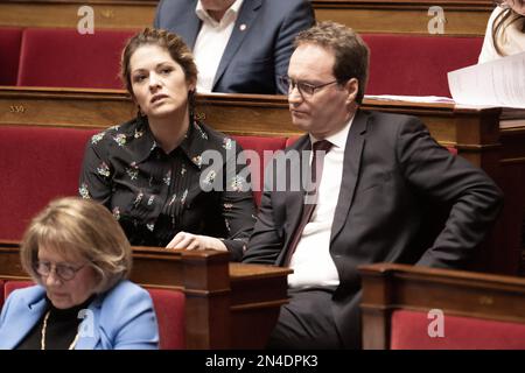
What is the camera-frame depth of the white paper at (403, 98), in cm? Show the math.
Edges: (364, 97), (452, 99)
Actual span across the view ≈ 19.6 cm
Span in the image = √((452 − 364)² + (99 − 97)²) = 88 px
Focal length ≈ 4430 px
Distance from the camera = focal length × actual span / span in the image = 4430 × 19.6 / 88 = 986.7 cm
